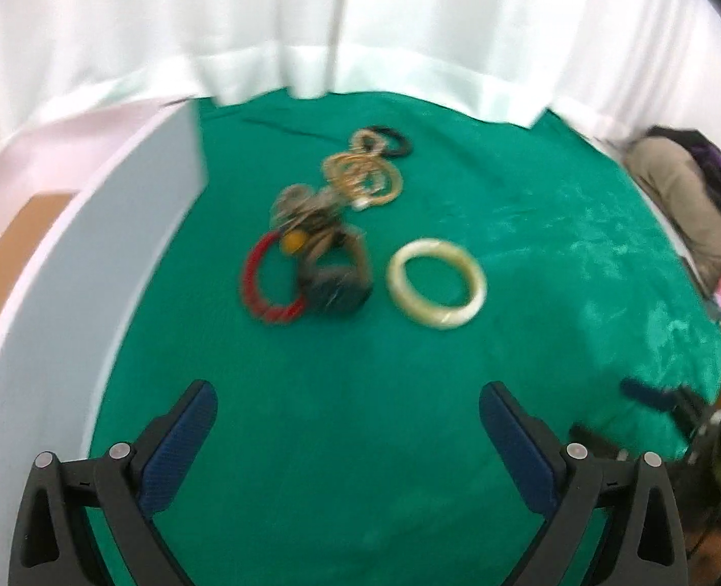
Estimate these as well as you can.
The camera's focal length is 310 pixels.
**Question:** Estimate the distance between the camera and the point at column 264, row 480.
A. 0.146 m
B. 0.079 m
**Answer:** A. 0.146 m

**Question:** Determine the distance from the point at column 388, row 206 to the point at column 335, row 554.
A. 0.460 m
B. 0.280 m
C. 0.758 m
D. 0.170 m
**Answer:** B. 0.280 m

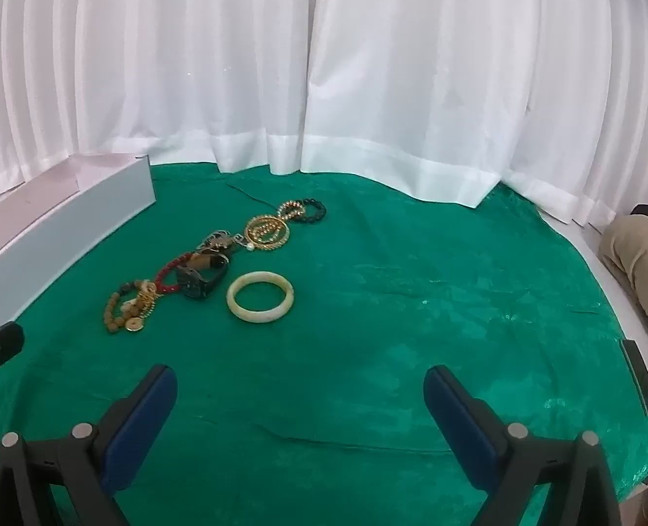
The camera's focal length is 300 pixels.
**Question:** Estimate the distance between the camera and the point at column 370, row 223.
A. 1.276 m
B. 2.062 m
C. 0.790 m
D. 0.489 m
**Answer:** D. 0.489 m

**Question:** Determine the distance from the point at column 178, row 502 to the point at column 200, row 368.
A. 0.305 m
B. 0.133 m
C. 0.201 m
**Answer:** B. 0.133 m

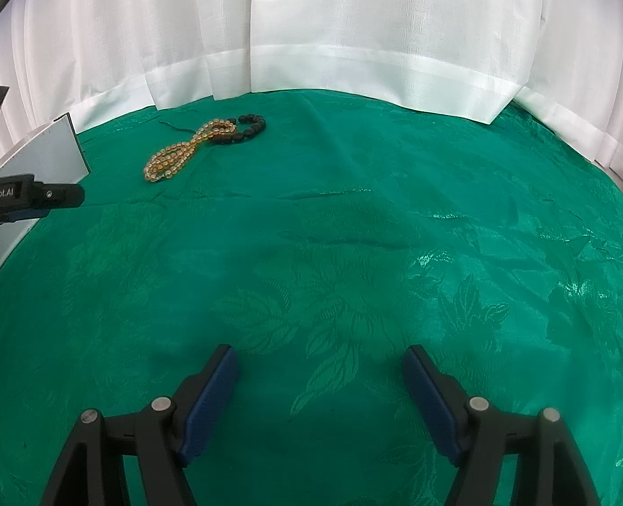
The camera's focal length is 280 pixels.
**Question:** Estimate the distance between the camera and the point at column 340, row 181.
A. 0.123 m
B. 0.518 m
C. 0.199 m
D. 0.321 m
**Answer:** C. 0.199 m

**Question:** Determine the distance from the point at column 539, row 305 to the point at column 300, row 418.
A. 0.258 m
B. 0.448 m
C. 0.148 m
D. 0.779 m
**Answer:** C. 0.148 m

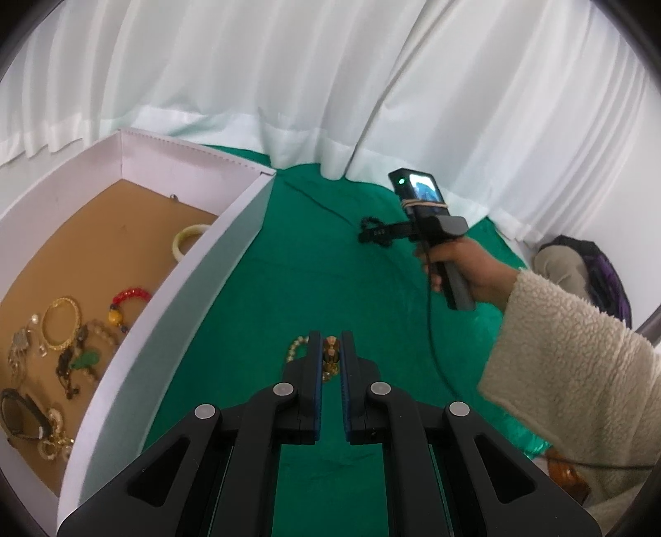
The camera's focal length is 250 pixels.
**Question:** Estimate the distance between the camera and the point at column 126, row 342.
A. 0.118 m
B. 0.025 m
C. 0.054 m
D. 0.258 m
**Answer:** A. 0.118 m

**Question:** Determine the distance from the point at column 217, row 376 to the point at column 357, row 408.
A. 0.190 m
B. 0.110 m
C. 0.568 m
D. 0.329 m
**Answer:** A. 0.190 m

